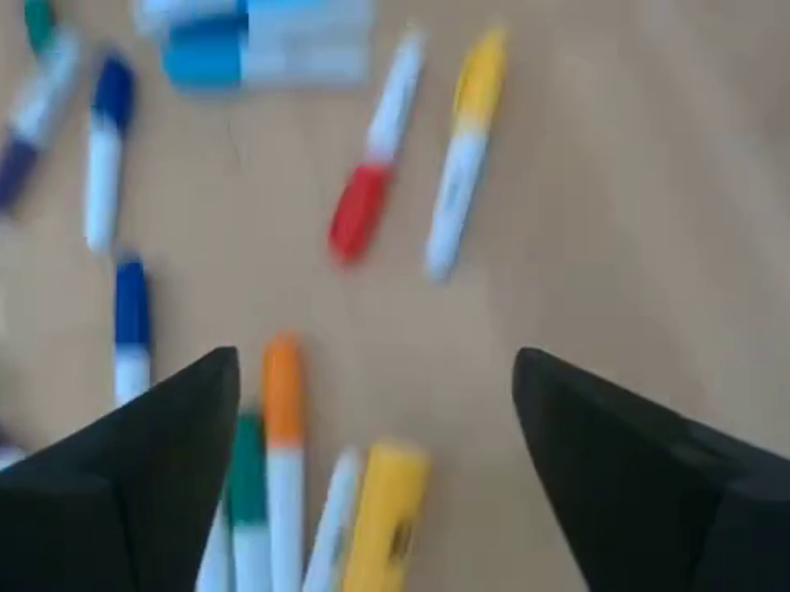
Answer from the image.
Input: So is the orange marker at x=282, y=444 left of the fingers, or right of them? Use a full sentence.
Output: With the gripper as reference, the orange marker at x=282, y=444 sits to the left.
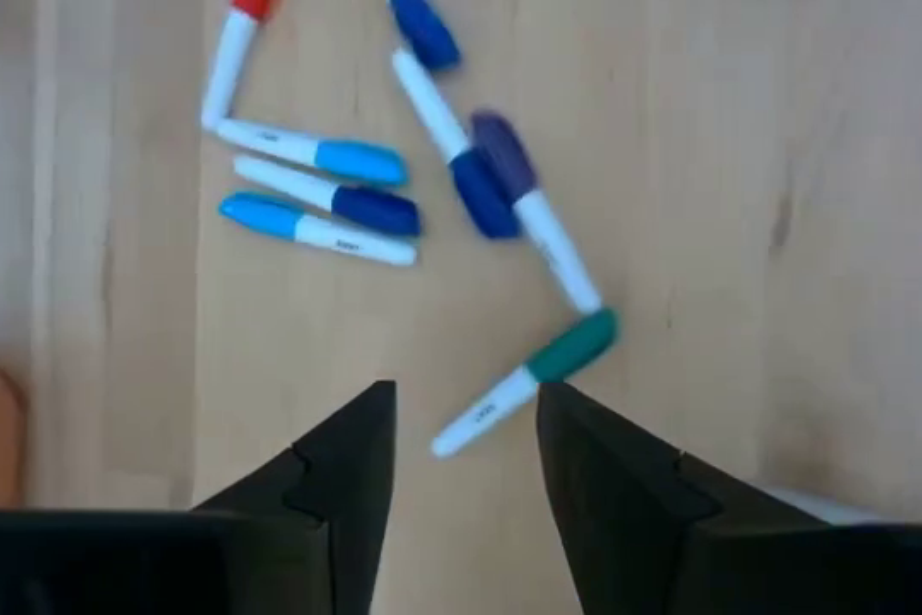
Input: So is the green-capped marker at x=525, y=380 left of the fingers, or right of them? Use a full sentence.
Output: With the gripper as reference, the green-capped marker at x=525, y=380 sits to the right.
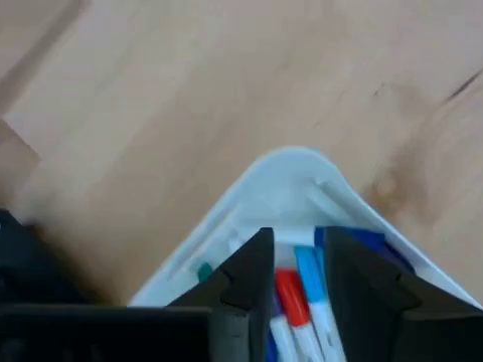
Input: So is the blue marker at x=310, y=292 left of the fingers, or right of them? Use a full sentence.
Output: With the gripper as reference, the blue marker at x=310, y=292 sits to the right.
